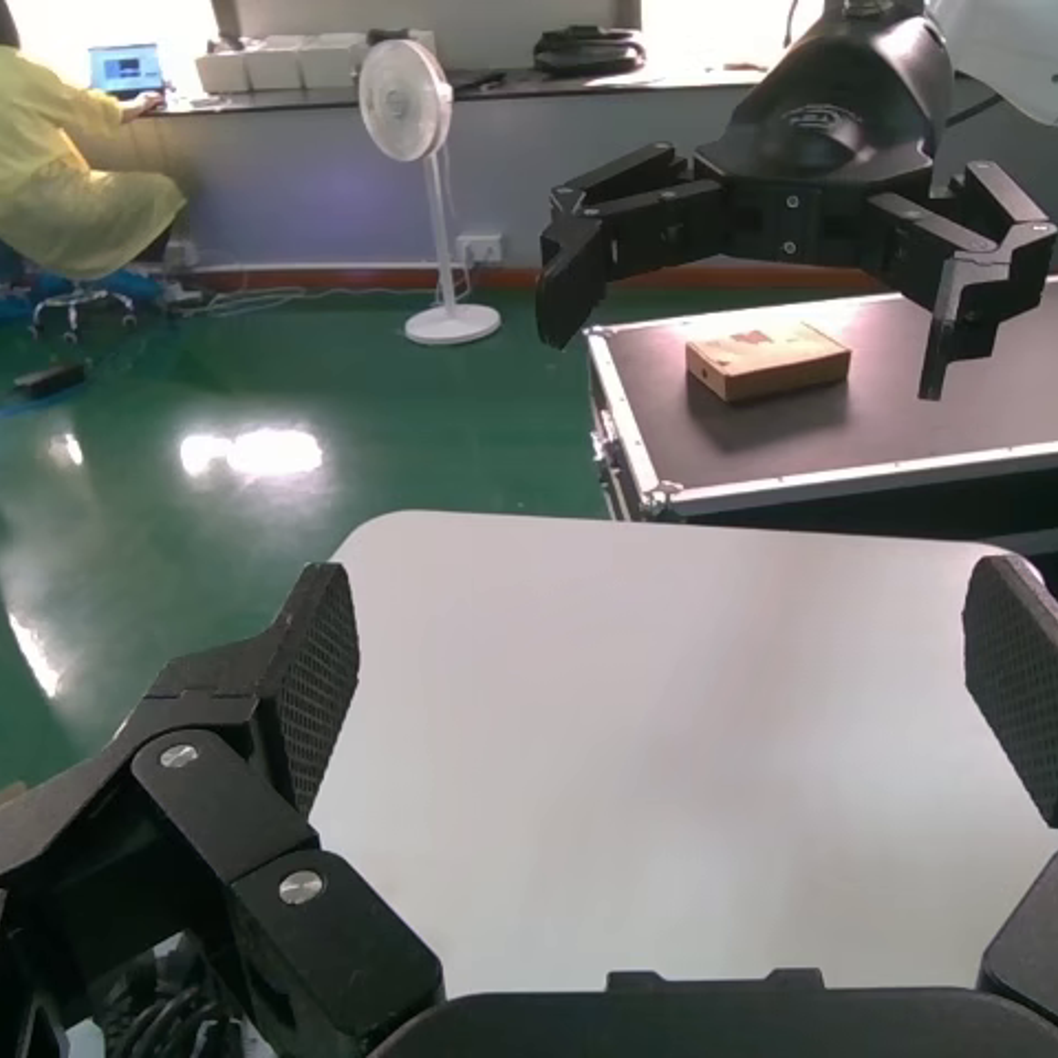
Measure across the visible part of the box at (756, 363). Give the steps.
Physical size ≈ 28.0 cm
Endpoints: (692, 374), (846, 350)
Apparent size = √((846 − 692)² + (374 − 350)²) = 156 px
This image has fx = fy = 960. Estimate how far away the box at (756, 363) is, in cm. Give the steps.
Depth = focal length × physical size / apparent size = 960 × 28.0 / 156 = 172.3 cm
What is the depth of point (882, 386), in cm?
170.8
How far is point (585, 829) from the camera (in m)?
0.564
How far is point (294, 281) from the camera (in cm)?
379.0
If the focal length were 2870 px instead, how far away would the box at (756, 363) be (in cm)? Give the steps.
Depth = focal length × physical size / apparent size = 2870 × 28.0 / 156 = 515.1 cm
